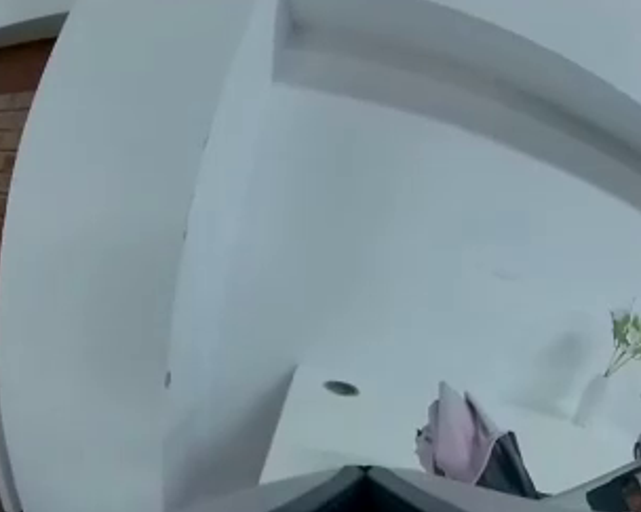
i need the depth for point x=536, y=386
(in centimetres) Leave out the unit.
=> 61.2
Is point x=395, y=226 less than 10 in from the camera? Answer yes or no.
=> no
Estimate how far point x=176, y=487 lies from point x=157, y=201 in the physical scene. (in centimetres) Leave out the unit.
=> 54.8
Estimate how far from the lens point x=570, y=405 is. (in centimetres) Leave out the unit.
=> 60.5
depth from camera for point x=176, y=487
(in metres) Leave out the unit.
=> 0.519
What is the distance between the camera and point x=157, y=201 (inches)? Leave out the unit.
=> 18.4
